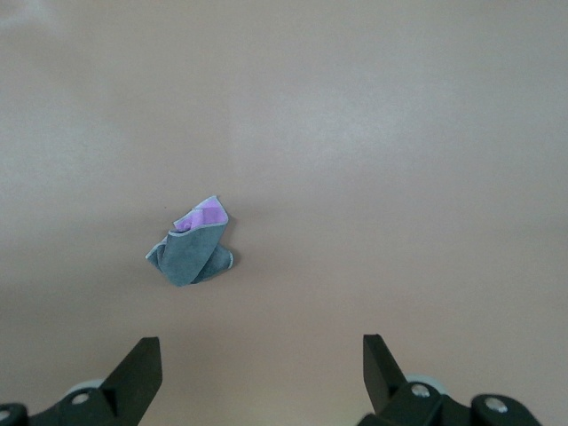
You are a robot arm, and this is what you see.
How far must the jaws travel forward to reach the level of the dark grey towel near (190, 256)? Roughly 41.0 cm
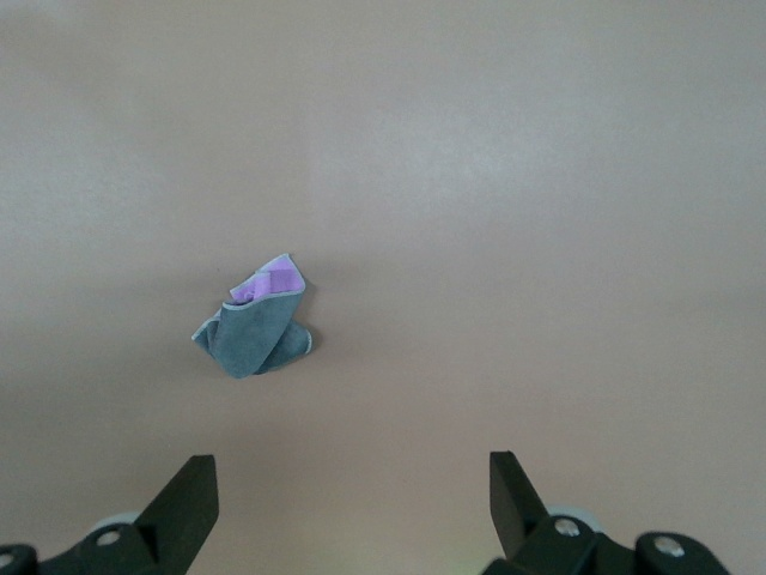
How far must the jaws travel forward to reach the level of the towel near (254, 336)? Roughly 39.8 cm
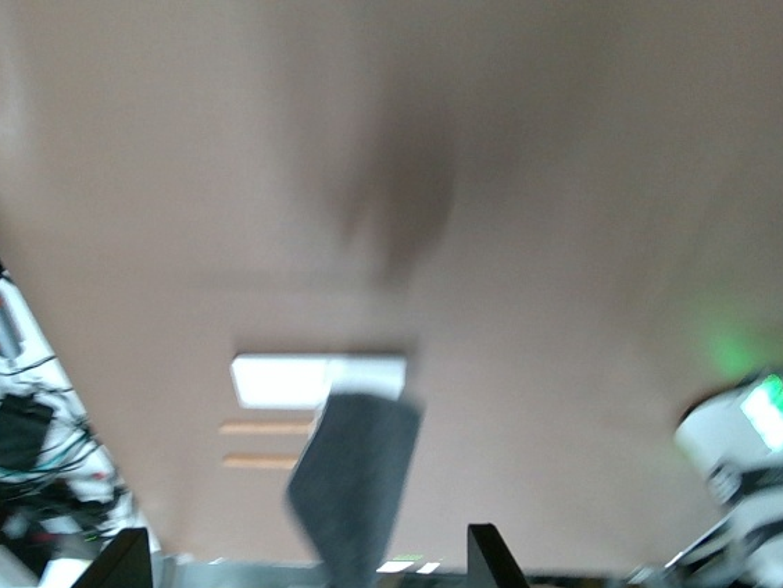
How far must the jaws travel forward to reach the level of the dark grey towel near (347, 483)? Roughly 21.1 cm
